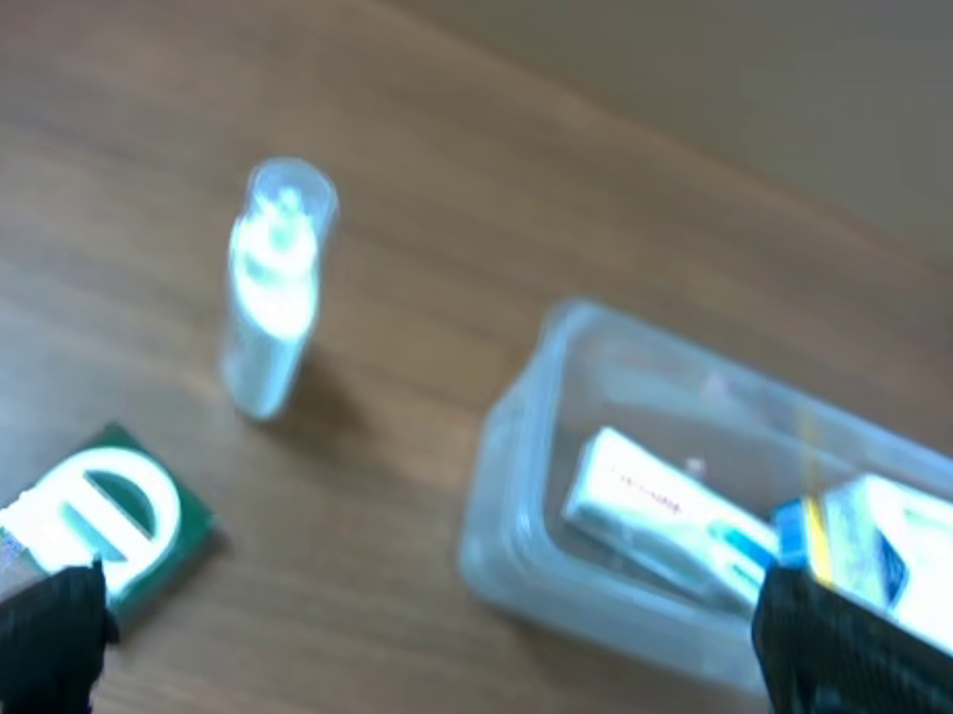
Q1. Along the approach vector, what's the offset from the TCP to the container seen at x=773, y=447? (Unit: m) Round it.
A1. 0.24m

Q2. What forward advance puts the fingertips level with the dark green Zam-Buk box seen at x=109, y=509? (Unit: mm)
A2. 147mm

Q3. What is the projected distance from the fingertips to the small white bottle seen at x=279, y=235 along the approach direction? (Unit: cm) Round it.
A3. 17cm

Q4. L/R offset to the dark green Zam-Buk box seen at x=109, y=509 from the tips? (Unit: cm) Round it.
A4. 13cm left

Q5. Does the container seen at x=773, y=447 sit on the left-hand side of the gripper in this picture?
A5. No

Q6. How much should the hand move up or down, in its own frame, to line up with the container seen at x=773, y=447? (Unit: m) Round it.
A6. 0.13m down

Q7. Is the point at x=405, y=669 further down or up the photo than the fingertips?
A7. Down

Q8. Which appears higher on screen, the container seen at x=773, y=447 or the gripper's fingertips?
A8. The container seen at x=773, y=447

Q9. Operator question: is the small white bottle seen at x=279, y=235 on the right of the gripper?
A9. No

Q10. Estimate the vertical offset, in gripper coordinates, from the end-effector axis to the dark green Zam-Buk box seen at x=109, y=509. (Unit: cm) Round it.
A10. 10cm down

